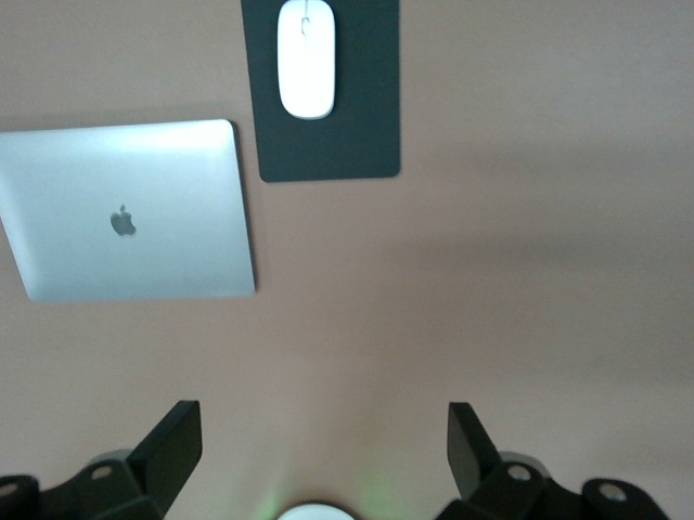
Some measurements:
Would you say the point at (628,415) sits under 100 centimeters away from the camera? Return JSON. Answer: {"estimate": true}
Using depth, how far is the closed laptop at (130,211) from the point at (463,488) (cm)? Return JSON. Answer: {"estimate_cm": 49.8}
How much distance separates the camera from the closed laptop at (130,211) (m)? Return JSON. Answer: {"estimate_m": 0.503}
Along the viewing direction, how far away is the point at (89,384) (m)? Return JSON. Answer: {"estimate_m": 0.601}
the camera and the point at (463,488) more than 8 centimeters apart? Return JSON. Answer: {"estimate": true}
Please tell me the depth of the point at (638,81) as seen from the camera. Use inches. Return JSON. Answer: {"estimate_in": 17.5}
